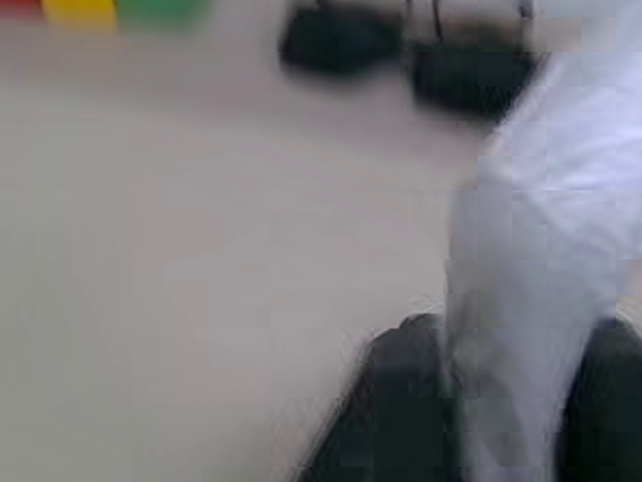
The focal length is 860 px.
<question>So how far away from us is the crumpled white tissue at (582,189) in this picture?</question>
<answer>approximately 72 mm</answer>
<question>What's the depth to the spot at (554,426)?</question>
<answer>approximately 67 mm</answer>
<question>By how much does the camera's distance to the spot at (292,31) exceed its distance to the spot at (528,219)?</question>
<answer>approximately 410 mm</answer>
